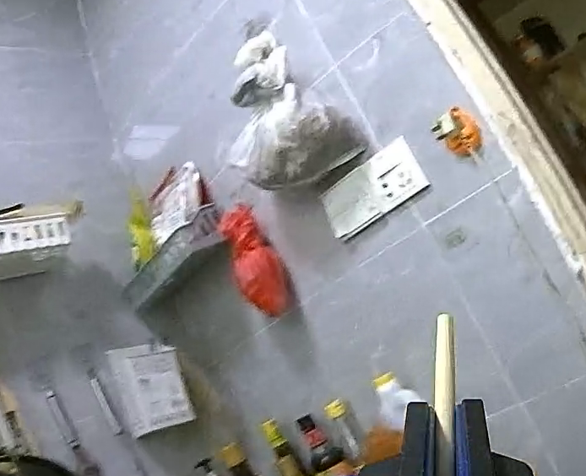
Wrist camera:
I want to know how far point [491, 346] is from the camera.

about 68.6 cm

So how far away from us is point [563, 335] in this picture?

about 62.2 cm

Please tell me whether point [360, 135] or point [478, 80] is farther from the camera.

point [360, 135]

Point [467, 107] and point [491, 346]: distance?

about 34.3 cm

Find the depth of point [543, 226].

about 63.2 cm

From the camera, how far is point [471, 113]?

about 67.9 cm

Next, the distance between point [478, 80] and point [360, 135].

about 19.8 cm

